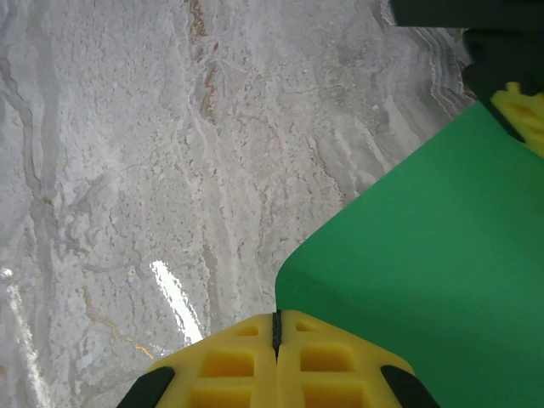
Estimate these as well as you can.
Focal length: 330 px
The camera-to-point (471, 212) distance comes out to 11.5 centimetres.
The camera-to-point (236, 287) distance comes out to 13.3 centimetres.
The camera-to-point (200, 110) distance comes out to 16.2 centimetres.
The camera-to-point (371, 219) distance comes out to 12.6 centimetres.
